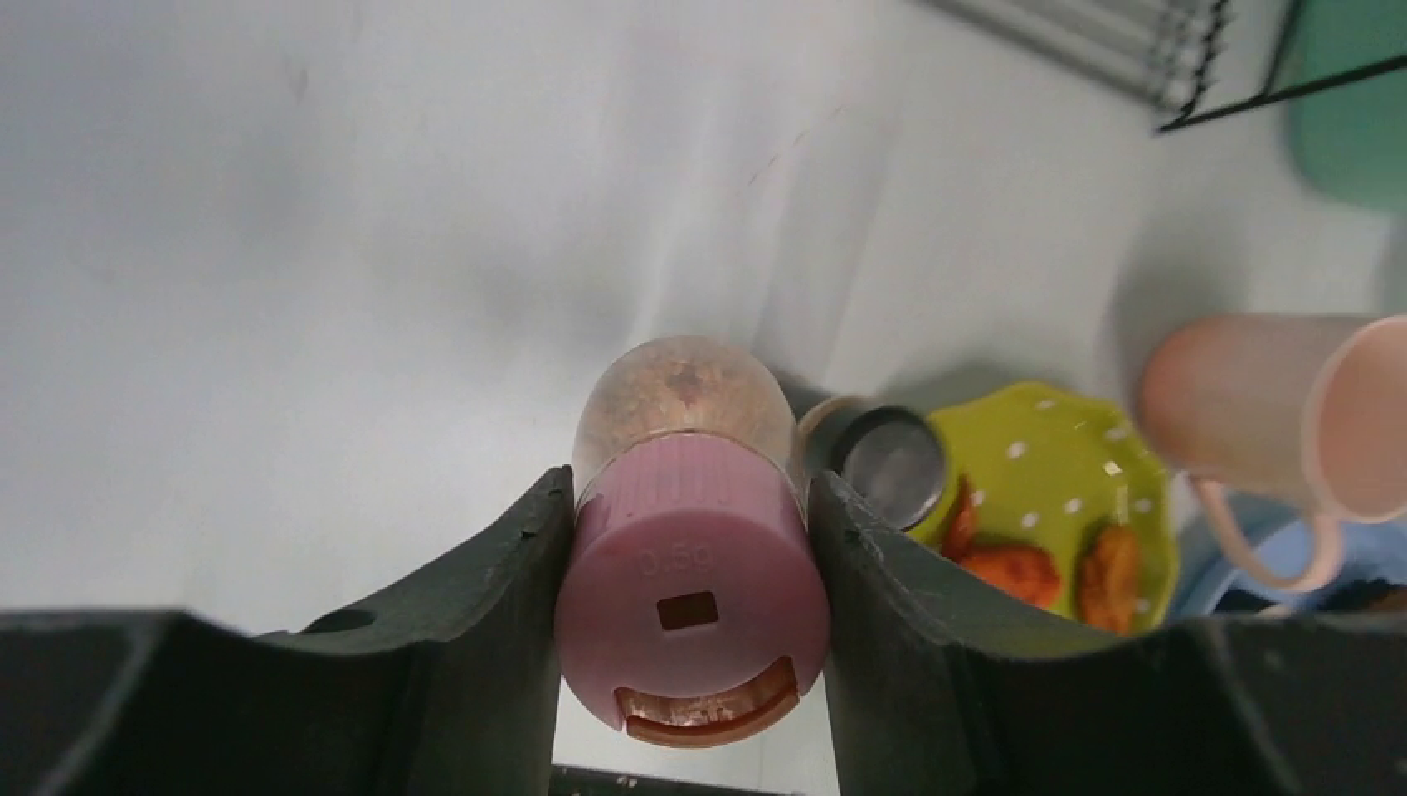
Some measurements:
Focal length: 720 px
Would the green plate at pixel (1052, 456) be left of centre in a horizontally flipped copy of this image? yes
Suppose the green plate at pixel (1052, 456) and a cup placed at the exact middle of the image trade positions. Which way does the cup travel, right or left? right
